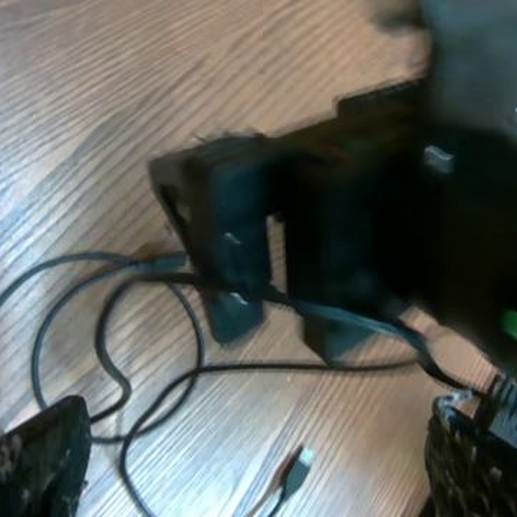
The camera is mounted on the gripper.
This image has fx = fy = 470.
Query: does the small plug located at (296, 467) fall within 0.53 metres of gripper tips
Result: Yes.
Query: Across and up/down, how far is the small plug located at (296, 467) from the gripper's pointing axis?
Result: Right by 0.029 metres, down by 0.271 metres.
